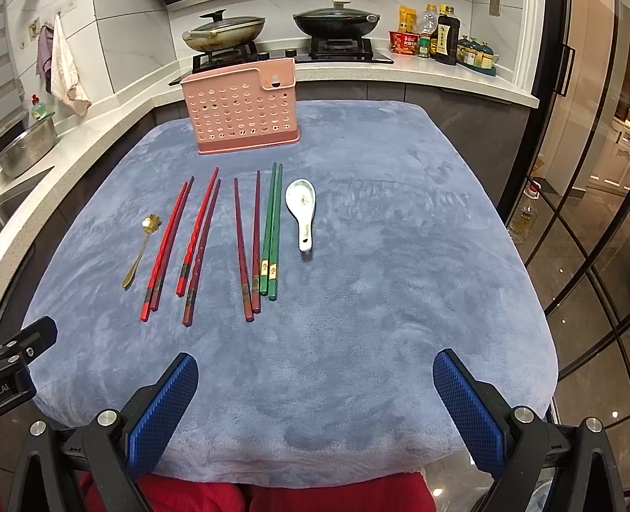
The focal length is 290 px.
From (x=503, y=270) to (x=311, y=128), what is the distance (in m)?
0.416

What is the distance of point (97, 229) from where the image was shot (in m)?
0.370

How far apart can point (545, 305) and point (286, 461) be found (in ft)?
4.901

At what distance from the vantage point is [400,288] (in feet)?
0.887

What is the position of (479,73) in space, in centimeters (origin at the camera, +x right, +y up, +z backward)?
(64.0, 73.3, -84.2)

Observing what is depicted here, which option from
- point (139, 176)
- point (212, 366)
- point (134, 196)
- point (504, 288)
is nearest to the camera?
point (212, 366)

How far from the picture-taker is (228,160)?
455mm

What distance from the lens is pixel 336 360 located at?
0.227 m

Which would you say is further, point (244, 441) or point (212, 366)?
point (212, 366)

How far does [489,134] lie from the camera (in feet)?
2.794

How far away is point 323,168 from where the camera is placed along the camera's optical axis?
41.7 cm

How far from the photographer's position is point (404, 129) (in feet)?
1.680

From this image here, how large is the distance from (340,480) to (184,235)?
0.317m

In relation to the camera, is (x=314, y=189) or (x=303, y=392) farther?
(x=314, y=189)

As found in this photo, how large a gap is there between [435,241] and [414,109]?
1.466 ft

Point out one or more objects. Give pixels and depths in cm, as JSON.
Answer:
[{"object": "white ceramic spoon", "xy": [302, 211], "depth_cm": 34.3}, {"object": "pink perforated utensil holder", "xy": [242, 107], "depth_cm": 41.8}, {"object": "gold spoon", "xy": [151, 224], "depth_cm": 34.7}]

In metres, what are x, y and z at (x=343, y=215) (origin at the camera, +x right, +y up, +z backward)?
(0.034, 0.048, -0.344)

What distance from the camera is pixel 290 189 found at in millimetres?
359
